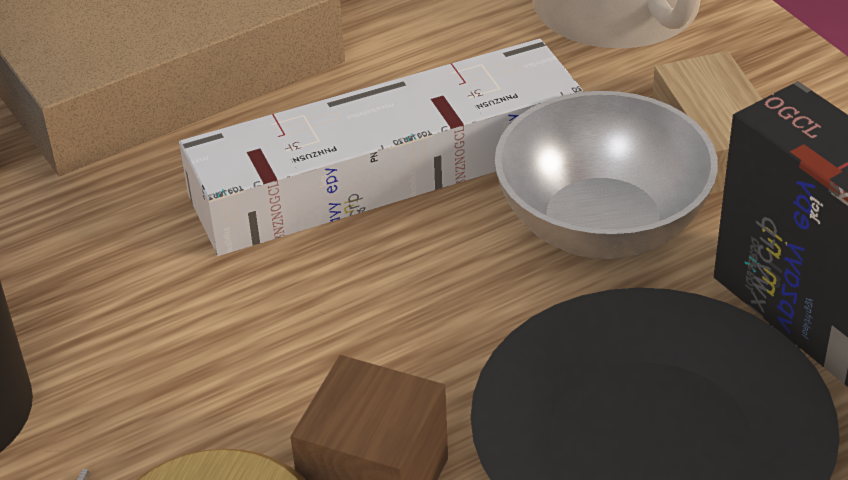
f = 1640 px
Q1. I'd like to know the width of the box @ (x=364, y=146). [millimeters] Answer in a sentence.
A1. It's about 57 millimetres across.

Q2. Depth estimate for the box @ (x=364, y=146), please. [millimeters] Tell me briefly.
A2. 757 millimetres.

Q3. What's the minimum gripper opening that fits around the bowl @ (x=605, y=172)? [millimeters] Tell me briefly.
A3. Approximately 98 millimetres.

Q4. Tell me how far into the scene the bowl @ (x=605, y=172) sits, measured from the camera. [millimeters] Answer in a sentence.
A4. I'd estimate 783 millimetres.

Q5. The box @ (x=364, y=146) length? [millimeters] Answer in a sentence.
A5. My estimate is 193 millimetres.

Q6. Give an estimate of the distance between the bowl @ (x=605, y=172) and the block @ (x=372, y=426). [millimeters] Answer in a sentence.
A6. It's about 220 millimetres.

